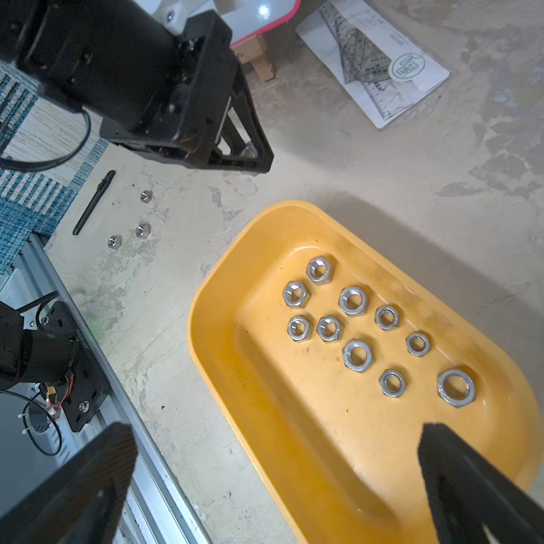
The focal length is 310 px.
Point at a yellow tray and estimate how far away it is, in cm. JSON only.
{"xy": [328, 437], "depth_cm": 26.1}
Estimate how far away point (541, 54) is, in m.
0.27
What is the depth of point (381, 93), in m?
0.33
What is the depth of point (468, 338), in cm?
18.8
